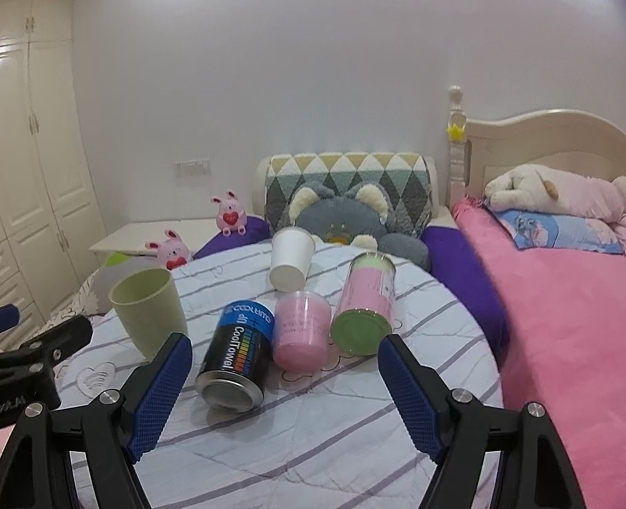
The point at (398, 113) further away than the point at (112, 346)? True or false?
True
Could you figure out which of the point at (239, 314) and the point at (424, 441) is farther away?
The point at (239, 314)
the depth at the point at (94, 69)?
119.4 centimetres
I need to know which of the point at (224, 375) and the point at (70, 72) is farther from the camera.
The point at (70, 72)
